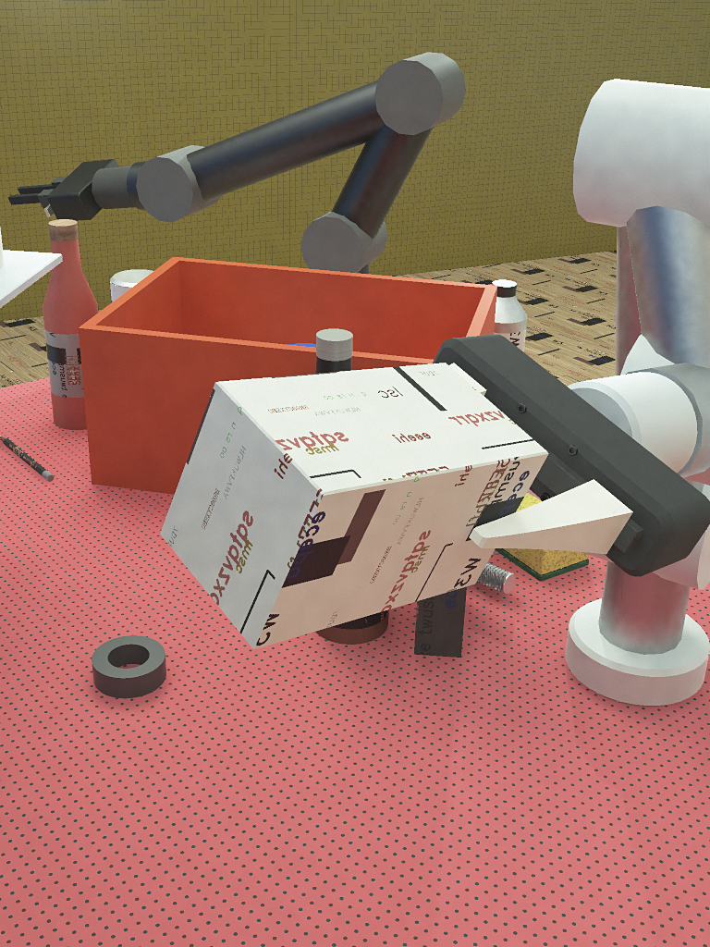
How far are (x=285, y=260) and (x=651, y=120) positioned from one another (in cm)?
356.4

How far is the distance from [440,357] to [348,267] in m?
0.977

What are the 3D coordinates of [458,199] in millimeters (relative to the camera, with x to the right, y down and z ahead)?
(390, -1038, 4336)

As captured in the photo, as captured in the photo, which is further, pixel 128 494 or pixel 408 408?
pixel 128 494

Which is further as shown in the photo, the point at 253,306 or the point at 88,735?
the point at 253,306

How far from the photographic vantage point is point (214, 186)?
5.146 feet

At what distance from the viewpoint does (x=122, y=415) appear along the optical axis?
1.144 meters

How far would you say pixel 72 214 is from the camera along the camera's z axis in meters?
1.656

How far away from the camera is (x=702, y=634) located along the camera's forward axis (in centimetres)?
90.8

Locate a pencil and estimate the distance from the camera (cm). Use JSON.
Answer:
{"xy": [28, 459], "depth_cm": 121.9}

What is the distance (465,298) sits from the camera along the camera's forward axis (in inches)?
50.09

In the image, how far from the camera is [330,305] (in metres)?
1.310

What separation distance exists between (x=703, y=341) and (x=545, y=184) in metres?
4.011

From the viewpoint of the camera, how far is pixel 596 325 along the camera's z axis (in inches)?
153.62

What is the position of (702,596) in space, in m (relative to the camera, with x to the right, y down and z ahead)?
(0.310, 0.110, 1.023)

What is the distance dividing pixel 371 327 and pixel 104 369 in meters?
0.330

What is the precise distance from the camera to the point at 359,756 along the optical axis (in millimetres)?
821
